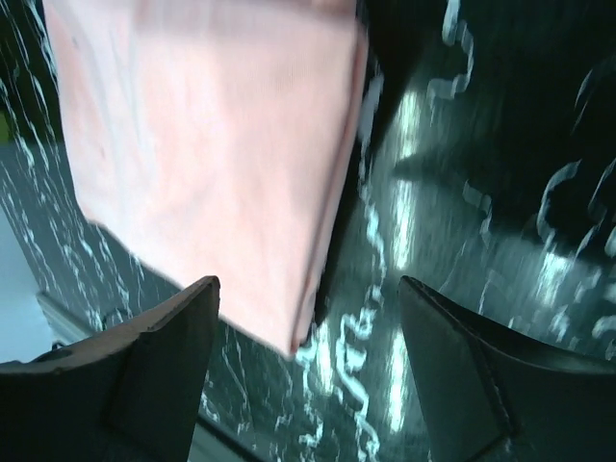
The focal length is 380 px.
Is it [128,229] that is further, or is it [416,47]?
[128,229]

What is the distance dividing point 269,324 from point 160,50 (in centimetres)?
16.8

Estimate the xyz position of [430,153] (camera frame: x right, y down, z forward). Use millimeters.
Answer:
(52, -36, 164)

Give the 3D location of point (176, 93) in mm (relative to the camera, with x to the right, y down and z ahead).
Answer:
(-69, -72, 192)

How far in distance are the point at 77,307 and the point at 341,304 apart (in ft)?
1.842

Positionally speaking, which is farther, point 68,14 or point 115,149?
point 115,149

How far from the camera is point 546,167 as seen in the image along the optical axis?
14.0cm

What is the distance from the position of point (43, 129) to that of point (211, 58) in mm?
348

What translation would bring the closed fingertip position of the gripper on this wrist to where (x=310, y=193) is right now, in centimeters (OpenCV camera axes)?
(0.1, -3.9, 2.9)

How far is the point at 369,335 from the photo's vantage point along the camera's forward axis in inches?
9.14

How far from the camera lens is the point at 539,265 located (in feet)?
0.509

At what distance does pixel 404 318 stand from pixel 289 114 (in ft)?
0.314

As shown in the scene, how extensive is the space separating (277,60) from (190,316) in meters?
0.101

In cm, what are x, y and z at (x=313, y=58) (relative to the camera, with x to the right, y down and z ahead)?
(0.1, -6.5, 13.8)

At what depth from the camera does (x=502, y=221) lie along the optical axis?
0.157 metres

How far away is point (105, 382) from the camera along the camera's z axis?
0.068 m

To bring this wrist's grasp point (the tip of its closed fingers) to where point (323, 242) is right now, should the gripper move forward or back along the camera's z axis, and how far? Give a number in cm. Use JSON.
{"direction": "forward", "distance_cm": 5.3}

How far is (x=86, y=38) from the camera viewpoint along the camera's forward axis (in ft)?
0.706

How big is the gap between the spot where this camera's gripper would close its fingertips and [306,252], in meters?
0.050

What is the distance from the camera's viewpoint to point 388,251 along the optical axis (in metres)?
0.198

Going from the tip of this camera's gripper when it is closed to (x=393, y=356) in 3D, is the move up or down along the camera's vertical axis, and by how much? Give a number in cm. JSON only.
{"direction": "down", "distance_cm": 5.4}

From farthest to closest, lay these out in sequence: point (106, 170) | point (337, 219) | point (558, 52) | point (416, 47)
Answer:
point (106, 170) → point (337, 219) → point (416, 47) → point (558, 52)

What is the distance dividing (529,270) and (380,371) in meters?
0.118

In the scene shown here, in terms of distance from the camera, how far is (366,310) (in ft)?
0.736

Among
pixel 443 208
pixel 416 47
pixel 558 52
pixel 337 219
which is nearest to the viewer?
pixel 558 52

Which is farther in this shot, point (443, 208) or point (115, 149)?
point (115, 149)

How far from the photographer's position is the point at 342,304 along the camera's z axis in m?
0.235
